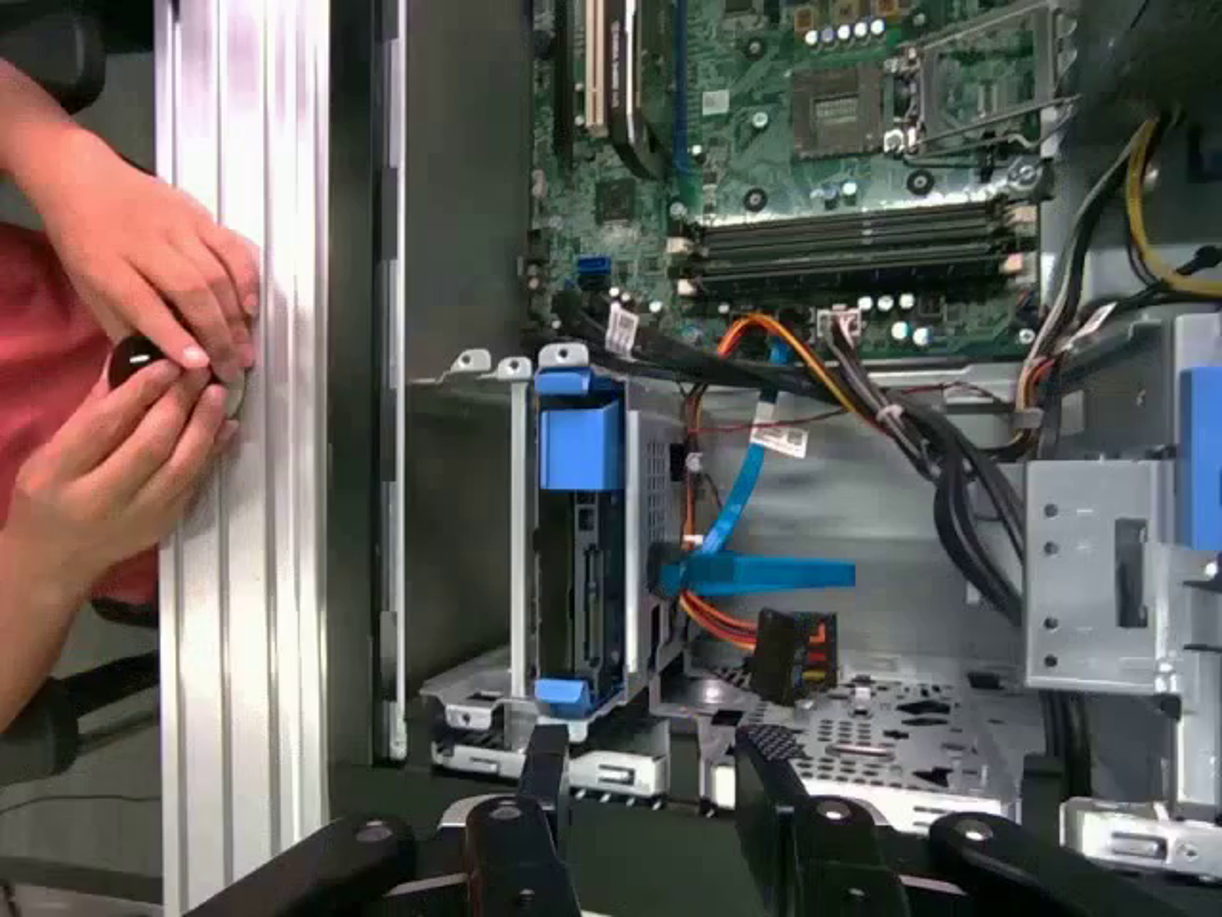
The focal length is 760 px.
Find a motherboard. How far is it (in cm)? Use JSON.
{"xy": [804, 163], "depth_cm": 36.3}
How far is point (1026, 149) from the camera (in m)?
0.330
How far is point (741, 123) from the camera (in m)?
0.372
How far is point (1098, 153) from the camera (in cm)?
32.1
